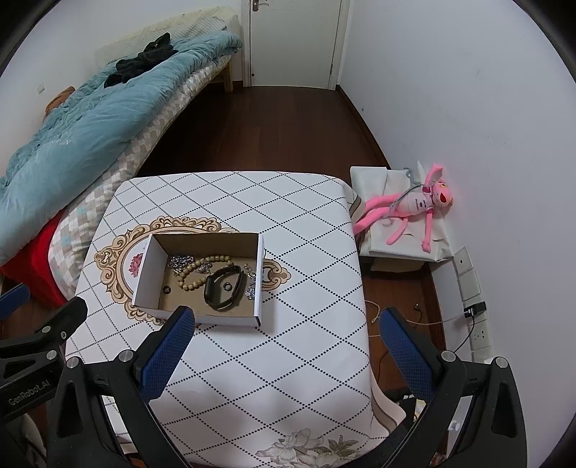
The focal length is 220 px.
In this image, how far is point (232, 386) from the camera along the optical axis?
26.2 cm

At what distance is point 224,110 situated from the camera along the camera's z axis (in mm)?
1486

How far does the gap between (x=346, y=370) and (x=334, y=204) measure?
0.309 m

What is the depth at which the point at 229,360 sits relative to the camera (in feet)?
0.921

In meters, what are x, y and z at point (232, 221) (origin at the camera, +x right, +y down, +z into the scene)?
(-0.099, -0.042, 0.403)

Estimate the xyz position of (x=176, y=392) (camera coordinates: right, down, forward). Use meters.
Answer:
(-0.162, 0.219, 0.245)

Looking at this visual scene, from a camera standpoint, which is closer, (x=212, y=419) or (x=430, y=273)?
(x=212, y=419)

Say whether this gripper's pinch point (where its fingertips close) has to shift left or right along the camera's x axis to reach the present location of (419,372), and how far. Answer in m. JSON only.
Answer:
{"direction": "right", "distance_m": 0.050}

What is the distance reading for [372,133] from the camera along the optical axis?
1.260 m

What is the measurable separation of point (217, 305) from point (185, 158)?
115.7cm

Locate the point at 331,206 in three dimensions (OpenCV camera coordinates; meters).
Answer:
(0.089, -0.076, 0.433)

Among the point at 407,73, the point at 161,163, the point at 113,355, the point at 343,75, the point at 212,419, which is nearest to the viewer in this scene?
the point at 212,419

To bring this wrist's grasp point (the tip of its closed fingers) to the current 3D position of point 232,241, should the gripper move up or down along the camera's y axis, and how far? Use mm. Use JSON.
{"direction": "up", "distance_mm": 42}

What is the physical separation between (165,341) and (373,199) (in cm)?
80.1

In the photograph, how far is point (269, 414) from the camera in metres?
0.243

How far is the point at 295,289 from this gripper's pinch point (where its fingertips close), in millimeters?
217

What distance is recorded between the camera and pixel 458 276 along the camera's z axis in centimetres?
59.5

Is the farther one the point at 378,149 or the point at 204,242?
the point at 378,149

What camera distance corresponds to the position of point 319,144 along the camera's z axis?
1279 millimetres

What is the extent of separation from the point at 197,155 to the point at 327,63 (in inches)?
61.73

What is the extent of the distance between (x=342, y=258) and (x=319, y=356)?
0.170m

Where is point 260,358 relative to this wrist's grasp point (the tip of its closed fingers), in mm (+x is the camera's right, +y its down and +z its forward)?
(-37, 125, 157)

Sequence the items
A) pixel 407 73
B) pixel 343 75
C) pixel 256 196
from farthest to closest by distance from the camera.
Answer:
pixel 343 75, pixel 407 73, pixel 256 196

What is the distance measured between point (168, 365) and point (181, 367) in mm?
257

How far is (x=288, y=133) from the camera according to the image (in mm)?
1324

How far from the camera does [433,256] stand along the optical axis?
26.51 inches

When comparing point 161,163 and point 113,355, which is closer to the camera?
point 113,355
